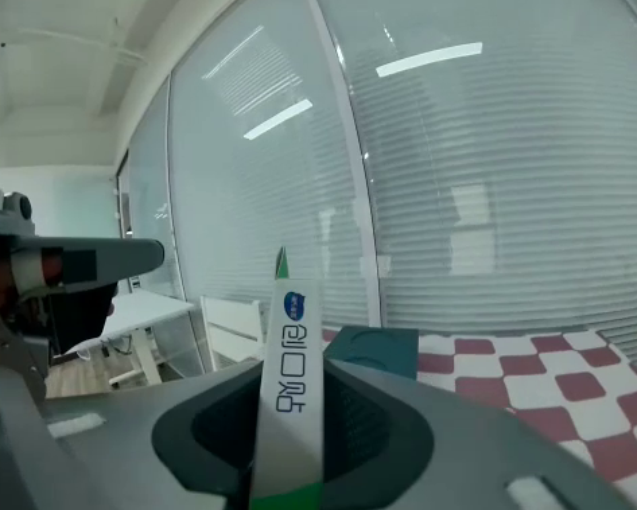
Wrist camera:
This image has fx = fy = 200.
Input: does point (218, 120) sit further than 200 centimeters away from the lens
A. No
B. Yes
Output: A
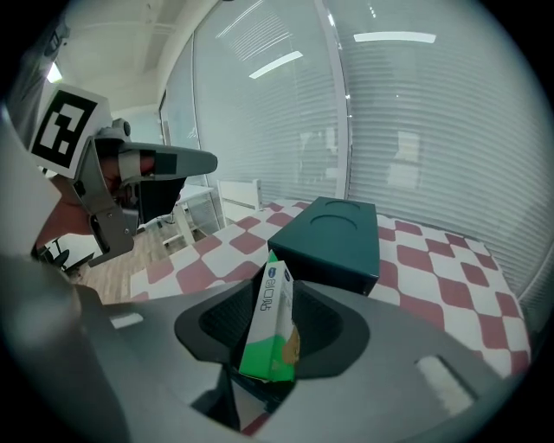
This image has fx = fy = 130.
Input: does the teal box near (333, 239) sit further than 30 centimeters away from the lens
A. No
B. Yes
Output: A
